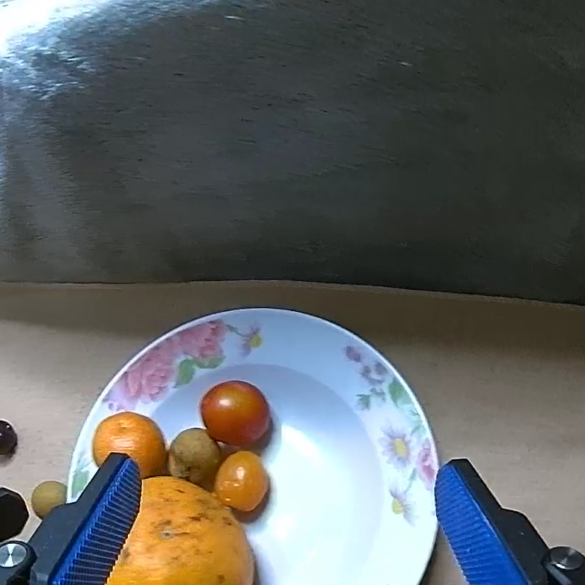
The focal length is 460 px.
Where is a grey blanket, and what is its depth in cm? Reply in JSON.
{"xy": [357, 109], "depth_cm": 14.3}
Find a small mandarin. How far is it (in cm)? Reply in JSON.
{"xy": [130, 442], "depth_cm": 19.6}
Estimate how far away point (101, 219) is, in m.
0.210
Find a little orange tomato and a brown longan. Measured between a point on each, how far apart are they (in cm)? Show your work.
Little orange tomato: at (242, 479), depth ≈ 20.0 cm
Brown longan: at (194, 455), depth ≈ 20.6 cm
Offset in the image plane ≈ 2.5 cm
Depth offset = 20.6 − 20.0 = 0.6 cm
Total distance = √(offset in the image plane² + depth offset²) = √(2.5² + 0.6²) = 2.6 cm
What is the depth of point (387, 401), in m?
0.196
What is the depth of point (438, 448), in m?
0.202
